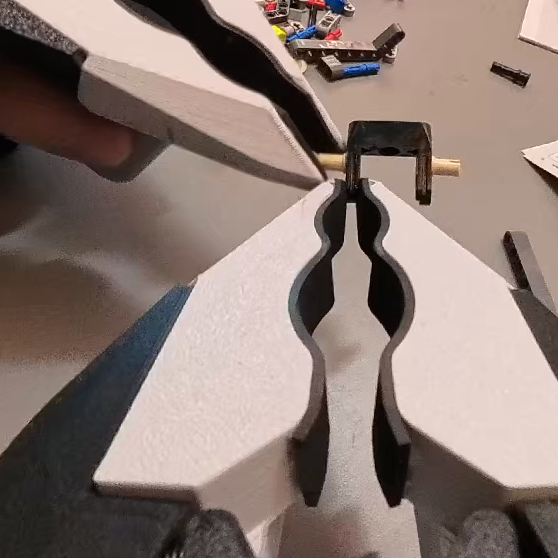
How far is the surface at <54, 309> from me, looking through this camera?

The distance from the camera to the surface at <54, 309> is 192 mm.

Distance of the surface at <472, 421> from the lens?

The estimated depth of the surface at <472, 421> from the camera is 70 mm.

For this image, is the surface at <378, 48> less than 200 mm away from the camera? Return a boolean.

false

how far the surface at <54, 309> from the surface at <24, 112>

The distance of the surface at <54, 309> from the surface at <24, 112> is about 70 mm.

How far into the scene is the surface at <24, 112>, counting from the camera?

From the viewpoint of this photo, the surface at <24, 112> is 147 mm away.

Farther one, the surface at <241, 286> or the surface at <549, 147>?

Of the surface at <241, 286> and the surface at <549, 147>, the one farther from the camera is the surface at <549, 147>.

